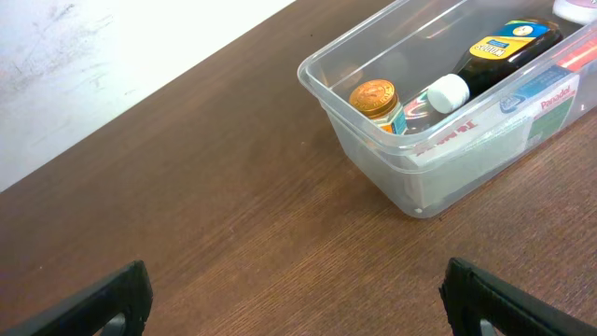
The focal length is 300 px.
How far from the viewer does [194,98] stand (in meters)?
0.493

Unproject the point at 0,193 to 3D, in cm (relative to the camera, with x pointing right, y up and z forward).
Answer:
(-53.0, -4.4, 53.1)

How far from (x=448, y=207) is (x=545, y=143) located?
9.2 cm

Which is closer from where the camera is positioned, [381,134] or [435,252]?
[381,134]

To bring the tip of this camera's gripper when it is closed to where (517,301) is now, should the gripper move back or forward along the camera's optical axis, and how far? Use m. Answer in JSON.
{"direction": "back", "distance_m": 0.029}

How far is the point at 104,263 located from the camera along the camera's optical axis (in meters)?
0.323

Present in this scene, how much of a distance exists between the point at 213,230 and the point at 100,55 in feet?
1.328

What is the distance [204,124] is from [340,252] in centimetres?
28.5

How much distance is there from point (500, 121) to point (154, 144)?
0.426 m

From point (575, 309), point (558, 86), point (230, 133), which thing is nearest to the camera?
point (575, 309)

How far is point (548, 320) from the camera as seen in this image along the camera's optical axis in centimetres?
5.9

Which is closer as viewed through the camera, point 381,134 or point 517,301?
point 517,301

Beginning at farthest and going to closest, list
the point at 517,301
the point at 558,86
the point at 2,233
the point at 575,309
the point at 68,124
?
the point at 68,124 → the point at 2,233 → the point at 558,86 → the point at 575,309 → the point at 517,301

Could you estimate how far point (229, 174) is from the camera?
13.44 inches

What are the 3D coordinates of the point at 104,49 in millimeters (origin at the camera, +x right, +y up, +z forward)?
(-325, 198, 497)

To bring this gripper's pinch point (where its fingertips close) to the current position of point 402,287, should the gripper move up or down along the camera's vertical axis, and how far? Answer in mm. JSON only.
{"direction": "down", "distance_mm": 46}

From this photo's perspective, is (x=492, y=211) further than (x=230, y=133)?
No

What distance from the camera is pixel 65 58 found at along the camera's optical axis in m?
0.479

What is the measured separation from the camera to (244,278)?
0.251 metres

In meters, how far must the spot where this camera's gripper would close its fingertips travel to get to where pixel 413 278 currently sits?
0.140

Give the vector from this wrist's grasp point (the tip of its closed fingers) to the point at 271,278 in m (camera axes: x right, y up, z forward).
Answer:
(-0.022, -0.054, 0.147)

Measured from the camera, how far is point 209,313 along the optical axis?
0.242m

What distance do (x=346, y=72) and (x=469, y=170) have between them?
135 mm

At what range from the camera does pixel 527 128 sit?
0.660 feet

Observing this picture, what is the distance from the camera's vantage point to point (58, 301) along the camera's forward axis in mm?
312

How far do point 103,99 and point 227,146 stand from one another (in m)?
0.320

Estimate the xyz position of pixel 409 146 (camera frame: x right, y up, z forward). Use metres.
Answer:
(0.060, 0.012, 0.166)
